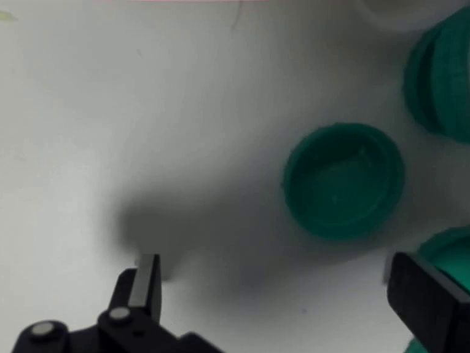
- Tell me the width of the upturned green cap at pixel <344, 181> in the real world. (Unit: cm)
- Approx. 4.2 cm
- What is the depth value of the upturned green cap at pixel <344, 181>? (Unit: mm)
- Approx. 152 mm
